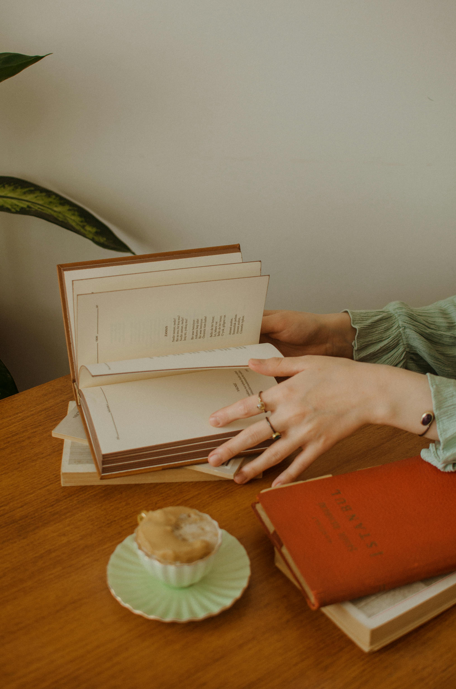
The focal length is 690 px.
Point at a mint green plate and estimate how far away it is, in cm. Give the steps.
Location: (179, 599)
Endpoints: (109, 587), (248, 581)
Size in the image = √((248 − 109)² + (587 − 581)²) = 139 px
Actual size ≈ 11.4 cm
Depth = focal length × actual size ÷ size in the image = 690 × 11.4 ÷ 139 = 56.6 cm
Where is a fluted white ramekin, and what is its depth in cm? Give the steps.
Location: (180, 568)
Endpoints: (149, 573), (213, 557)
Size in the image = √((213 − 149)² + (573 − 557)²) = 66 px
Actual size ≈ 5.2 cm
Depth = focal length × actual size ÷ size in the image = 690 × 5.2 ÷ 66 = 54.4 cm
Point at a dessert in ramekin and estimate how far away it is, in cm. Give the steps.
Location: (177, 544)
Endpoints: (135, 532), (214, 554)
Size in the image = √((214 − 135)² + (554 − 532)²) = 82 px
Actual size ≈ 6.6 cm
Depth = focal length × actual size ÷ size in the image = 690 × 6.6 ÷ 82 = 55.5 cm
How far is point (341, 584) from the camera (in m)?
0.554
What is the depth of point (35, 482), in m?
0.718
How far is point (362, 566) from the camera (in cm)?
57.1
